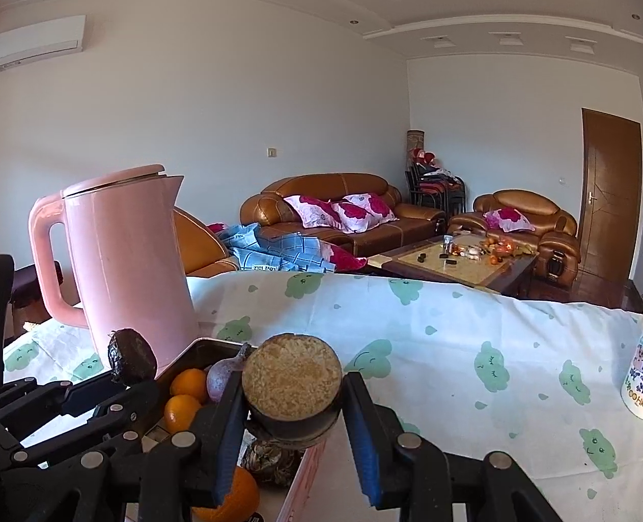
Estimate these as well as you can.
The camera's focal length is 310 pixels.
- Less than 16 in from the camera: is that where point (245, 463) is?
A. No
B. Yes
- B
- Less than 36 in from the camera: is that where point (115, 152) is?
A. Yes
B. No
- B
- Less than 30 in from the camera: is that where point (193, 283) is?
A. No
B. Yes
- B
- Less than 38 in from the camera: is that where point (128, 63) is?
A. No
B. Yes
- A
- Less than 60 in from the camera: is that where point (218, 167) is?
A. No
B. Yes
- A
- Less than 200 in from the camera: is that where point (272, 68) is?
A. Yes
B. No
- A
